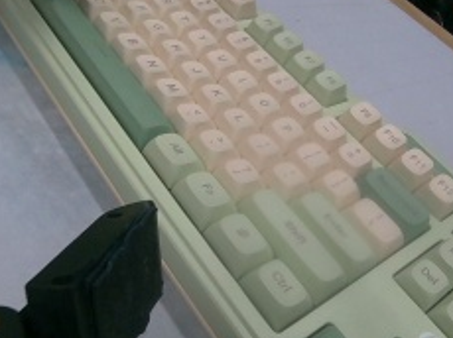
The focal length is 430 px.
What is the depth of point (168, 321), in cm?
15.8
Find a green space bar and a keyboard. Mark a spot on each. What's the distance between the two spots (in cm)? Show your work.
Green space bar: pixel (132, 107), depth ~ 18.3 cm
Keyboard: pixel (316, 209), depth ~ 17.8 cm
Offset across the image ~ 8.9 cm
Depth offset = 18.3 - 17.8 = 0.5 cm
Total distance = sqrt(offset across the image**2 + depth offset**2) = sqrt(8.9**2 + 0.5**2) = 8.9 cm
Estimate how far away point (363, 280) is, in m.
0.169
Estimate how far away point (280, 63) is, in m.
0.244
